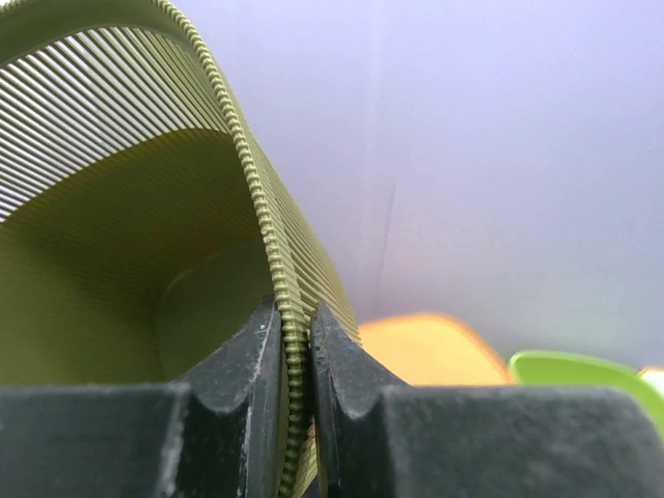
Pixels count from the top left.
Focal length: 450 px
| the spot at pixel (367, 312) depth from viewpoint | 0.785 m |
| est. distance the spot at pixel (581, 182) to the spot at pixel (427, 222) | 0.230 m |
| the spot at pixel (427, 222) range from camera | 0.714 m |
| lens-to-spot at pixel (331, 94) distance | 0.626 m |
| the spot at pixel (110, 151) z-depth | 0.259 m |
